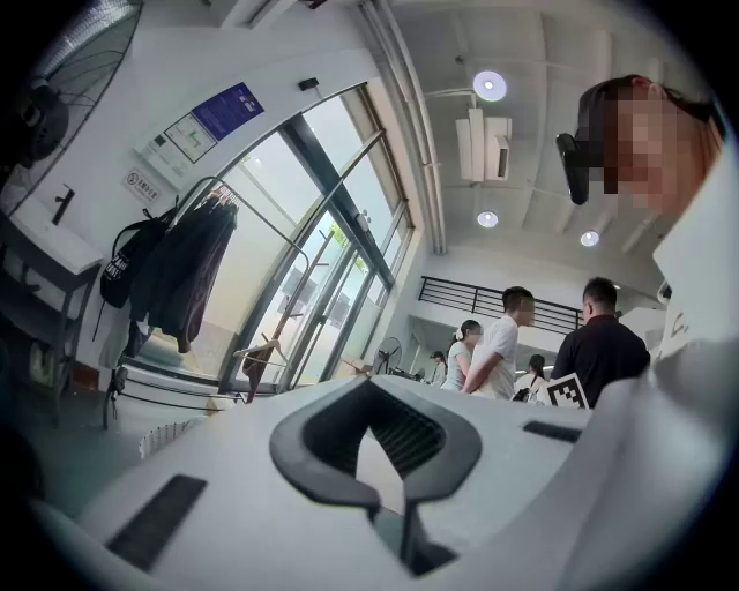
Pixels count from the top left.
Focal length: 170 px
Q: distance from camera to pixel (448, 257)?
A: 5.43 m
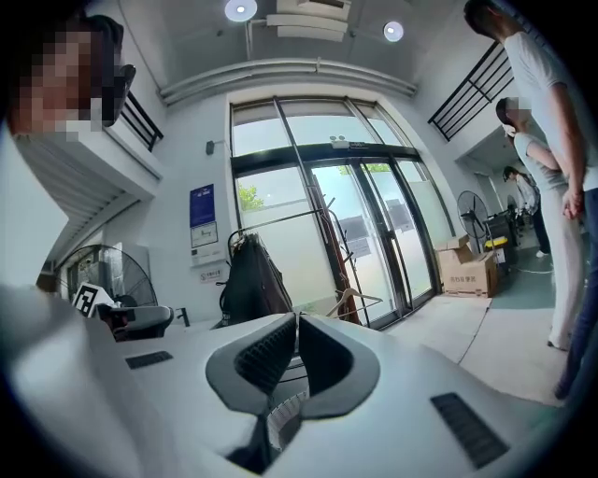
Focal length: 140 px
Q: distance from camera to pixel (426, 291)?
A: 1.68 m
